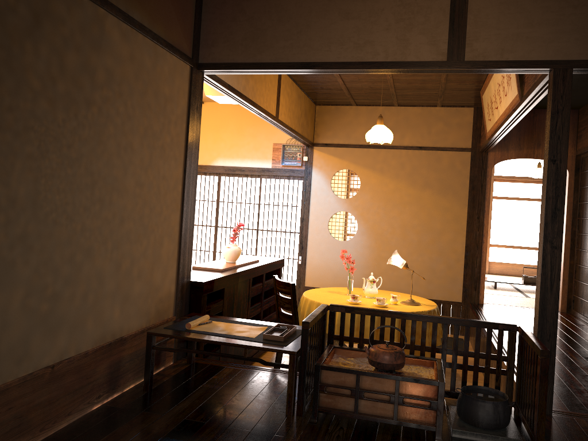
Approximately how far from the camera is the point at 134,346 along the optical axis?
2.94 m

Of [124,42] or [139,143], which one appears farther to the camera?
[139,143]

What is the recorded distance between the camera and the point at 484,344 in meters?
5.13

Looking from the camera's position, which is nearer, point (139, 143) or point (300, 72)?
point (139, 143)

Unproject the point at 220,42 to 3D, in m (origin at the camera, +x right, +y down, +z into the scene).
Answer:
(-0.50, -1.12, 3.49)

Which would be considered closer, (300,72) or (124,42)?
(124,42)

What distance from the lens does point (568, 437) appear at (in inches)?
103

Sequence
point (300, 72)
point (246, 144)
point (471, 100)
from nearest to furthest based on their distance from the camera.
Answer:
point (300, 72)
point (471, 100)
point (246, 144)

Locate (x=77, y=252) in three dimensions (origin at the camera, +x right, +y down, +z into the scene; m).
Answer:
(-1.03, 0.22, 2.42)

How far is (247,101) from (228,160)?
3.15 meters

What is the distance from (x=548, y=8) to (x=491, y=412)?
229cm

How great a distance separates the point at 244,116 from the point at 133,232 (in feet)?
16.1

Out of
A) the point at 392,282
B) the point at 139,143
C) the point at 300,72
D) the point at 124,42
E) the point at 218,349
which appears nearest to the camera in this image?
the point at 124,42

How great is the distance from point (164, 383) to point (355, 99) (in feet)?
15.7

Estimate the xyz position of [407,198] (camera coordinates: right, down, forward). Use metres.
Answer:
(1.55, -0.09, 6.95)

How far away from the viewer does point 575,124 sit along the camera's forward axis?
21.2 ft

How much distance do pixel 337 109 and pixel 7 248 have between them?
571 cm

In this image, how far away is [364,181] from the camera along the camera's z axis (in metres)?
7.10

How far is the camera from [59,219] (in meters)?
2.28

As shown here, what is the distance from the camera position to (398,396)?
250cm

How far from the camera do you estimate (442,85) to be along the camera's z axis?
577 cm

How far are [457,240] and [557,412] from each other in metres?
3.94

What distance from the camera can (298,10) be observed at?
3.36 metres
